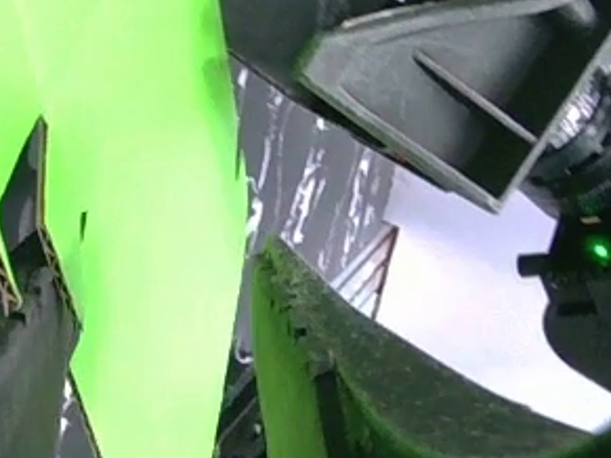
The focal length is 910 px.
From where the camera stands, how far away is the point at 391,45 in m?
0.245

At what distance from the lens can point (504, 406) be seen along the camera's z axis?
8.3 centimetres

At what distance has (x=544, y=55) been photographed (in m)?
0.280

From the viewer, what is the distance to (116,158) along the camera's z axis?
6.93 inches

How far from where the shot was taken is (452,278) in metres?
0.823

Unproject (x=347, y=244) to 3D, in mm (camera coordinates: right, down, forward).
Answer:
(27, 10, 667)

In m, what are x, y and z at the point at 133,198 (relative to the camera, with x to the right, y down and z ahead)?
(-0.037, -0.007, 0.189)

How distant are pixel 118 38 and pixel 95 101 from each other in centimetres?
2.1

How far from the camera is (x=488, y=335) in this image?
82.7 centimetres

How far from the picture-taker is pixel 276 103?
41.8 cm

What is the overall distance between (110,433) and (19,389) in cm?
8.2

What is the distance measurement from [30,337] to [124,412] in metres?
0.087

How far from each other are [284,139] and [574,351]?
0.158 m

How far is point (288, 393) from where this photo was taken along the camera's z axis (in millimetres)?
106

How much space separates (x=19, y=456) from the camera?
0.337 feet

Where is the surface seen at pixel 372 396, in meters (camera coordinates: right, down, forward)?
(0.006, 0.015, 0.084)
